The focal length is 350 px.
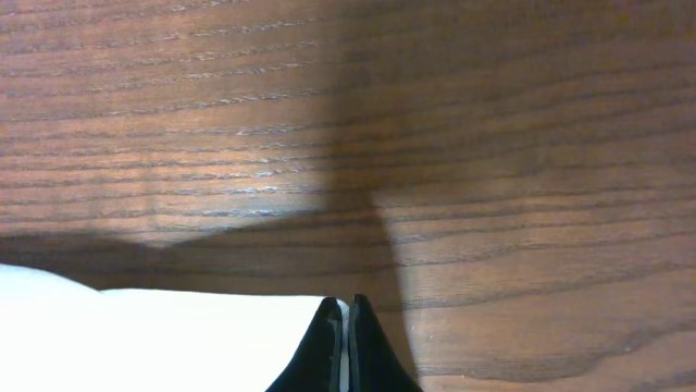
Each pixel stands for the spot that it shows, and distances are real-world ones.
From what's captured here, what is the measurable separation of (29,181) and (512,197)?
184 millimetres

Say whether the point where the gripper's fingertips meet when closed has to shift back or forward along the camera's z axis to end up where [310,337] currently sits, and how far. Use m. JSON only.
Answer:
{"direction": "back", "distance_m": 0.024}

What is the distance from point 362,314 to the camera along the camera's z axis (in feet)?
0.266

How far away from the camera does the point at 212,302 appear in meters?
0.142

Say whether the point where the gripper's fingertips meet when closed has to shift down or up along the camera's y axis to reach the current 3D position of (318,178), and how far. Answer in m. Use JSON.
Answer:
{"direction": "up", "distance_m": 0.041}

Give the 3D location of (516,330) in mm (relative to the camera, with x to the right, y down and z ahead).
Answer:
(67, 53, 138)

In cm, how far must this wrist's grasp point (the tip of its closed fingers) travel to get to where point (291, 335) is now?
5.6

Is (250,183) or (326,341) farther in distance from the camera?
(250,183)

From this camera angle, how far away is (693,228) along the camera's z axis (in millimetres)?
127

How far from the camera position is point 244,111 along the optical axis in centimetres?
12.7

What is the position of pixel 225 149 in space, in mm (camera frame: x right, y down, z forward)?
(-44, -17, 130)

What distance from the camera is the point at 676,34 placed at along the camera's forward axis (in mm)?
115

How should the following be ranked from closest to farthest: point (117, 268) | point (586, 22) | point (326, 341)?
point (326, 341) < point (586, 22) < point (117, 268)

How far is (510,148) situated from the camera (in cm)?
12.5

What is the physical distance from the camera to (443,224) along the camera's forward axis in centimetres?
13.1

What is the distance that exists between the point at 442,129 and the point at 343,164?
37 mm

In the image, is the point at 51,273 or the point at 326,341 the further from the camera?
the point at 51,273

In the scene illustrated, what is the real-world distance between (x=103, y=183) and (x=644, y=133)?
198 mm

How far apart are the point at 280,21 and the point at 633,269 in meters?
0.157

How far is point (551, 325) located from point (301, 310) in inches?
3.86

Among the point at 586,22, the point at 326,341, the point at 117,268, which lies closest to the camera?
the point at 326,341

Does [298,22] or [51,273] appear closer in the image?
[298,22]

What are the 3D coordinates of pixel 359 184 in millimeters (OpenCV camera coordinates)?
(5, -4, 130)

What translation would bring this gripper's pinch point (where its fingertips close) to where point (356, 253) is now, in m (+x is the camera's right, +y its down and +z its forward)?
(0.005, -0.013, 0.040)

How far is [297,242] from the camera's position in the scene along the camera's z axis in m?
0.135

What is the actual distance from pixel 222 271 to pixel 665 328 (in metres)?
0.173

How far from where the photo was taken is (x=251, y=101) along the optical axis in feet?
0.415
